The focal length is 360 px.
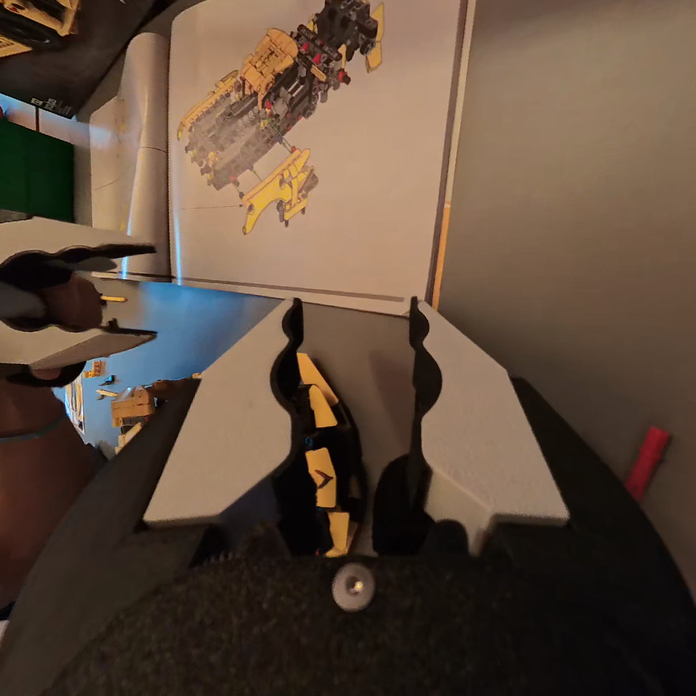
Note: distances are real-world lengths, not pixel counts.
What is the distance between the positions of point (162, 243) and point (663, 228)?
0.334 meters

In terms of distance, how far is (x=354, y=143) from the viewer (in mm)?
177

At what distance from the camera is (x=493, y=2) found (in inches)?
5.08

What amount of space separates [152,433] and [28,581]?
1.15 inches

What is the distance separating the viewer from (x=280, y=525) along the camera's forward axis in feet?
0.613

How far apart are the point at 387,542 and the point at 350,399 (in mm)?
72

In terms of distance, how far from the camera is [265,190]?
0.227 m

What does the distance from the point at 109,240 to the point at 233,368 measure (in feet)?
0.544

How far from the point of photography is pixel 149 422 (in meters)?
0.083

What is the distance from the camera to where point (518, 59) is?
0.410 feet

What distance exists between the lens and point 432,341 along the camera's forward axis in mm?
106

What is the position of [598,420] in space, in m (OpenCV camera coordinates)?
(0.084, 0.024, 0.117)

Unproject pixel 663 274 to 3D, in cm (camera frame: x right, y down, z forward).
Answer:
(9.4, -2.2, 10.3)

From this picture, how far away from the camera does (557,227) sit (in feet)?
0.397

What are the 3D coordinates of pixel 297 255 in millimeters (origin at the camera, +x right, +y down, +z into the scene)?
(-30, -55, 213)

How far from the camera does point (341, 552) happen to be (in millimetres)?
190

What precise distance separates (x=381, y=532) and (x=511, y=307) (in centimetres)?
12.6
